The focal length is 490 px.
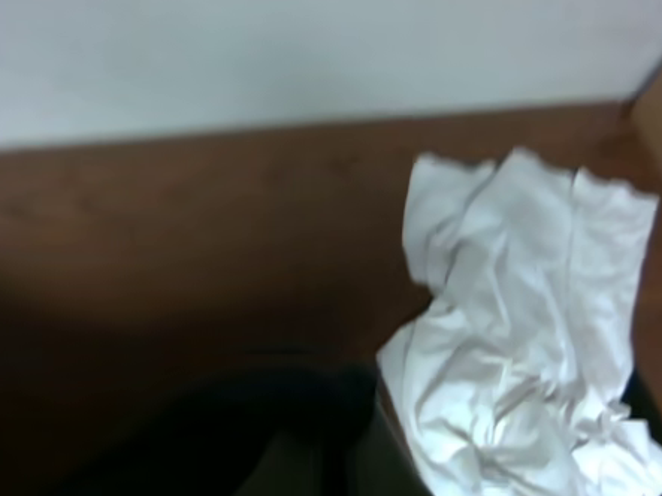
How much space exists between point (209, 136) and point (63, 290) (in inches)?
10.77

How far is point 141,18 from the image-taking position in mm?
519

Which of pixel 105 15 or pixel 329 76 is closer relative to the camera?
pixel 105 15

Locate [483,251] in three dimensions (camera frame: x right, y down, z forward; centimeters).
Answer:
(17.9, 0.4, 56.7)

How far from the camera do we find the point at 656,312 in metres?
0.576

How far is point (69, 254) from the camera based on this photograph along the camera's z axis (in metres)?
0.588

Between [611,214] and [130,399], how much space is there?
62.4cm

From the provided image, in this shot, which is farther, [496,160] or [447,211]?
[496,160]

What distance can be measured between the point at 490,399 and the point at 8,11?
63.2cm

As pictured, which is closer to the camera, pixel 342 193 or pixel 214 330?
pixel 214 330

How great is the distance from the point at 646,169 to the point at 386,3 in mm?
440

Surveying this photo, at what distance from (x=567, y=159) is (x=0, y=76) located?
2.406 ft

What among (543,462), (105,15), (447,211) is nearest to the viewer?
(543,462)

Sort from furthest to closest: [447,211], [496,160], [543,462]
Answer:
[496,160] > [447,211] > [543,462]

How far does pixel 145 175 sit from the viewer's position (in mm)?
644

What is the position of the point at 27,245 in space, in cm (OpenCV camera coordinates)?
(-36.9, -0.3, 59.1)

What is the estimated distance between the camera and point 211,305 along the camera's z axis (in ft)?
1.852

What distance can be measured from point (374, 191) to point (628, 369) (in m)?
0.360

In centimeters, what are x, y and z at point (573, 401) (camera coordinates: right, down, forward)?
(24.7, 15.6, 49.2)

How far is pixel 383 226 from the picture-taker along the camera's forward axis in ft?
2.033

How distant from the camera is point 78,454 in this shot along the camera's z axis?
19.14 inches

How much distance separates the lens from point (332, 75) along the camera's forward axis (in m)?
0.627

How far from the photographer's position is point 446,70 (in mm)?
646
